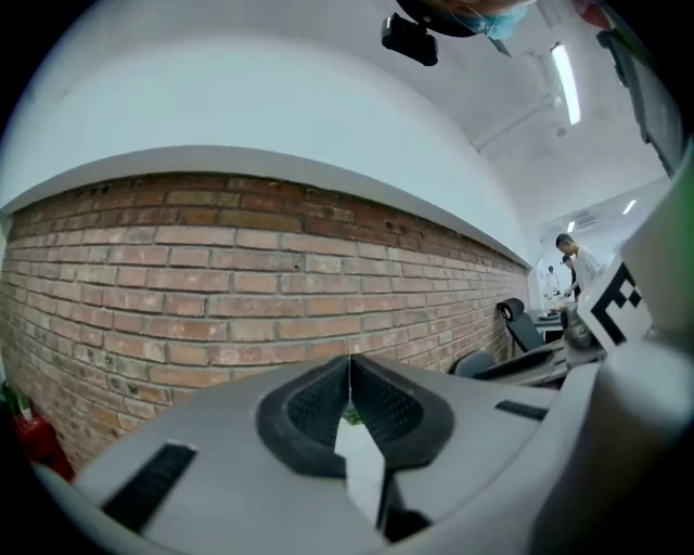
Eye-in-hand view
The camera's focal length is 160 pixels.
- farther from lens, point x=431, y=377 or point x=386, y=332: point x=386, y=332
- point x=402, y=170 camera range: 49 cm
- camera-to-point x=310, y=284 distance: 43 cm
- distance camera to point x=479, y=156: 134 cm
